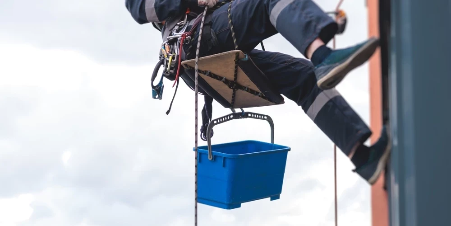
Q1. narrower than 0.047 metres, the worker's boot near x=343, y=63?
A1. No

Q2. Camera-to-boot sole near x=348, y=65 range (metres)? Roughly is fine.
A2. 2.6

Q3. I need to know which is larger in reality, the bucket rim or the boot sole near x=348, y=65.
A3. bucket rim

